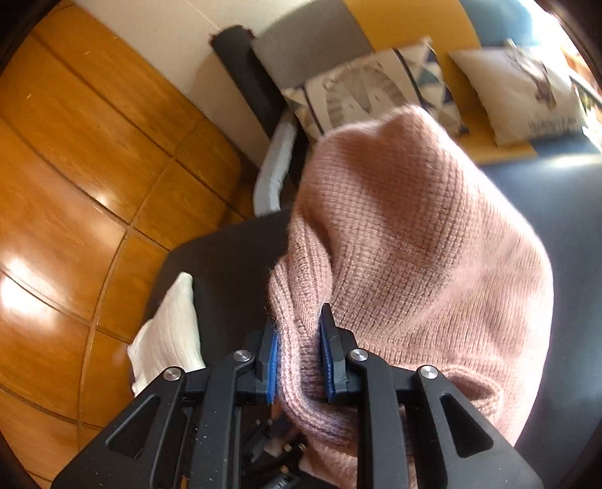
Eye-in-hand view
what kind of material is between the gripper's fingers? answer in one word fabric
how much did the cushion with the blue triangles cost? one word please unknown
Please determine whether the point at [423, 129] is closer to the camera than the point at [408, 377]. Return a boolean. False
What is the depth value of the pink sweater at pixel [414, 263], in cm? Number only. 10.9
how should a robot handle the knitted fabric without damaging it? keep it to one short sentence grip a thick fold gently and lift slowly so the knit doesn't snag or stretch.
